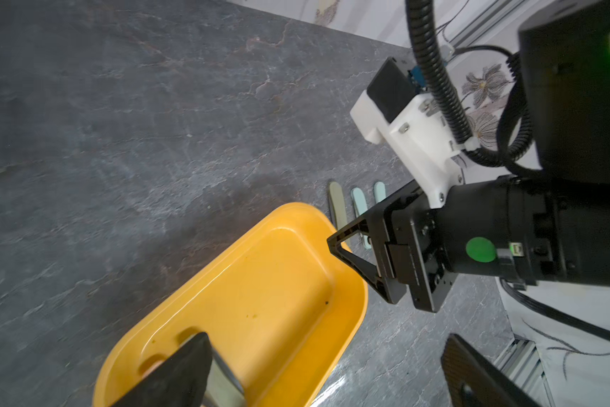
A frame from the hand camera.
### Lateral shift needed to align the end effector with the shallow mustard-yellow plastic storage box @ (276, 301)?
58 mm to the left

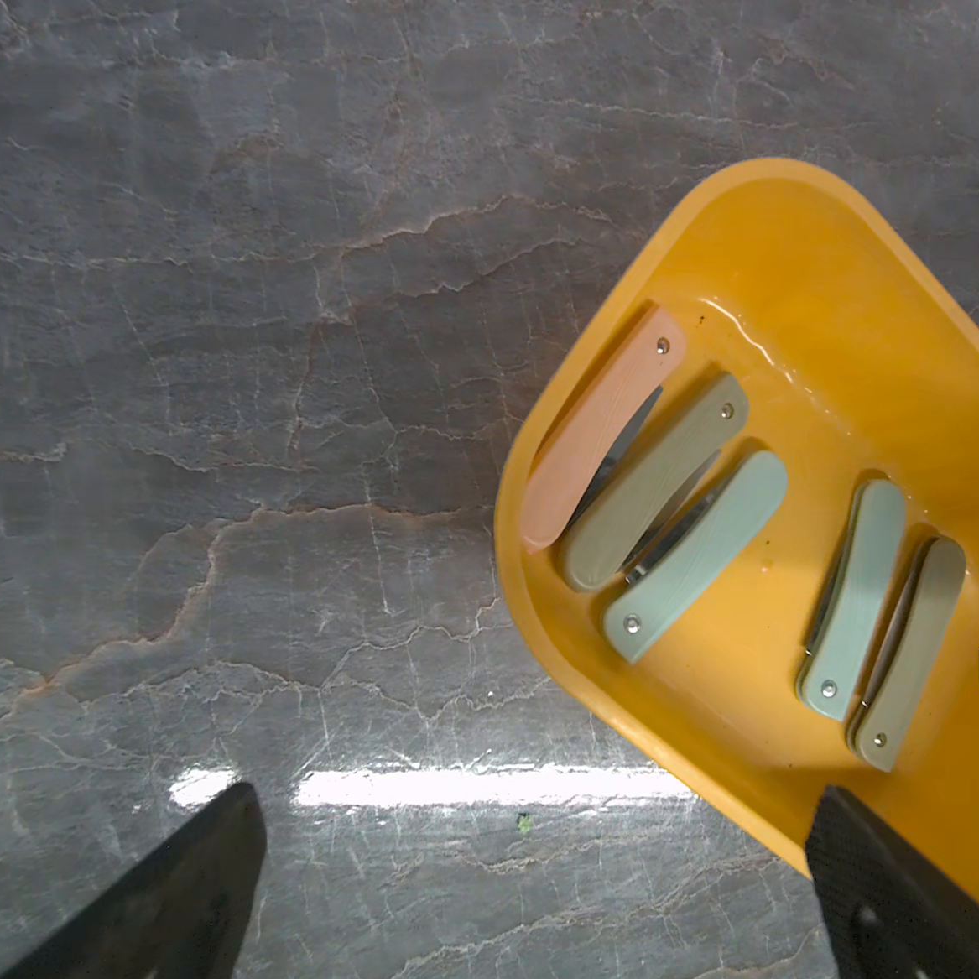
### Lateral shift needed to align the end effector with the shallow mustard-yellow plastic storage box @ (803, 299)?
105 mm to the right

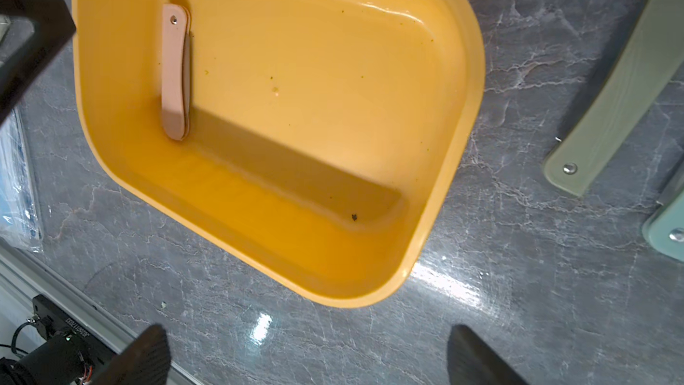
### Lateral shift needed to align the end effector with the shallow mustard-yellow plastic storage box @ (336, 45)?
19 mm to the right

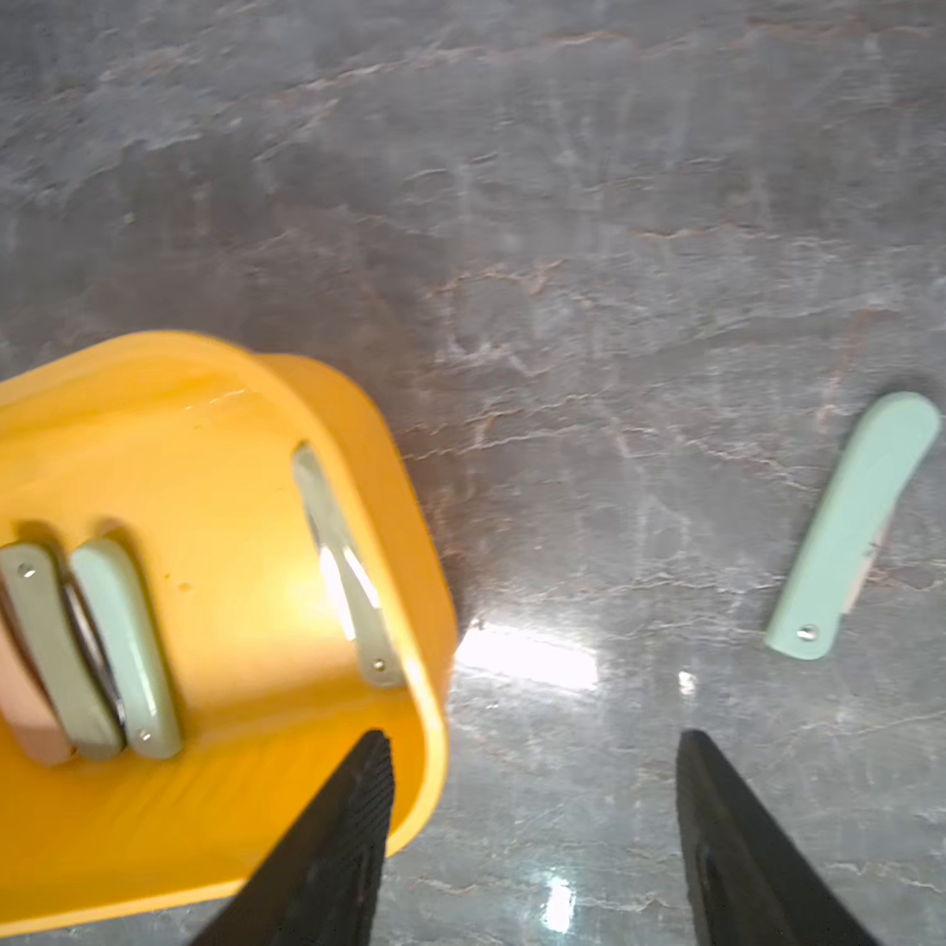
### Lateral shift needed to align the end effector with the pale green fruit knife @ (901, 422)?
122 mm to the right

